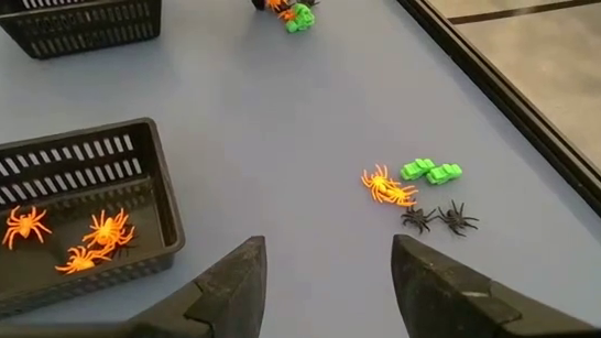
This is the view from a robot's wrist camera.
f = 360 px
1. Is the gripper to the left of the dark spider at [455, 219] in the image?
Yes.
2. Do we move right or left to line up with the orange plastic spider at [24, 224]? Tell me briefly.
Left for the orange plastic spider at [24, 224].
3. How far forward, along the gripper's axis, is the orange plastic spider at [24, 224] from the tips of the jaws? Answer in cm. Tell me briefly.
Estimated 13.6 cm.
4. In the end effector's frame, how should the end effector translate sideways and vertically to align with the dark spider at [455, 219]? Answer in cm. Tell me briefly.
You'd move 12.7 cm right and 6.9 cm down.
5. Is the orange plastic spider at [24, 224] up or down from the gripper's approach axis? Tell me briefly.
Move down.
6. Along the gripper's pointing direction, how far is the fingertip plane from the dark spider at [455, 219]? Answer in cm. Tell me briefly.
Still 18.5 cm.
